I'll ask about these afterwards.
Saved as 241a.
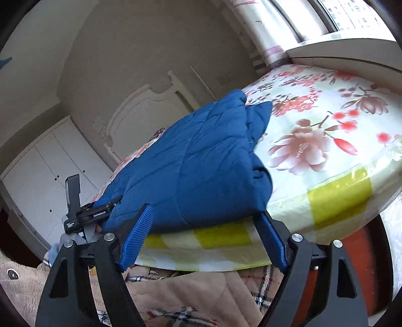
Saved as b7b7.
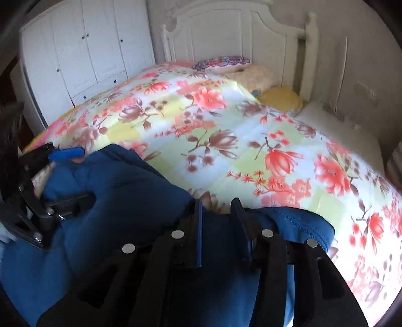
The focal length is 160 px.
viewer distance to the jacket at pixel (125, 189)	0.130 meters
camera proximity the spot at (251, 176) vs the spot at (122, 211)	the spot at (122, 211)
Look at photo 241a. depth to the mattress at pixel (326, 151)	0.110 meters
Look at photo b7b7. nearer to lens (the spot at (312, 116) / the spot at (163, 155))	the spot at (163, 155)
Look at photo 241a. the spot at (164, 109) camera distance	1.463 meters
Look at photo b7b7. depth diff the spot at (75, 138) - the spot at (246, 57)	-0.557 meters
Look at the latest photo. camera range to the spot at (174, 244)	0.070 meters
